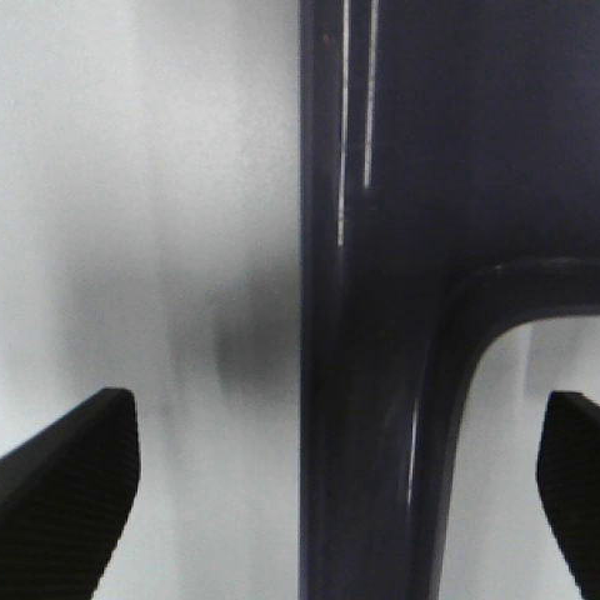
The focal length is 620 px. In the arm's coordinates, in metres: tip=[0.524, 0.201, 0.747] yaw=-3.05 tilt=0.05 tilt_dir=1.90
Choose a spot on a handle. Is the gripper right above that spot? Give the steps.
Handle: pixel (364, 376)
Going straight down, the gripper lands at: (340, 390)
Error right in the image ≈ 0.004 m
Error up in the image ≈ 0.004 m
Image right, in the arm's axes = (cos(yaw), sin(yaw)) = (cos(-3.05), sin(-3.05)) = (-0.996, -0.091)
Image up, in the arm's axes = (-sin(yaw), cos(yaw)) = (0.091, -0.996)
Move = error right · image right + error up · image up = 0.004 · (-0.996, -0.091) + 0.004 · (0.091, -0.996) = (-0.004, -0.004) m
Goal = tip + move = (0.524, 0.201) + (-0.004, -0.004) = (0.520, 0.197) m
Distance to move = √((-0.004)² + (-0.004)²) = 0.006 m
Lined up (within 0.02 m)? 0.006 < 0.02, so yes
